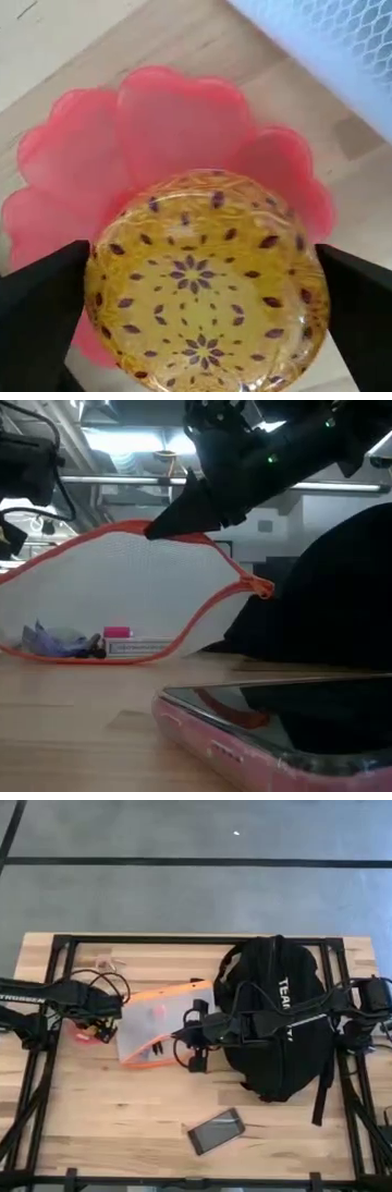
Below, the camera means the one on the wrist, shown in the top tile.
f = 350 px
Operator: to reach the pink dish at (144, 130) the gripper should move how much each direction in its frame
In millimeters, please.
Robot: Left by 20 mm, then up by 35 mm, then forward by 36 mm.
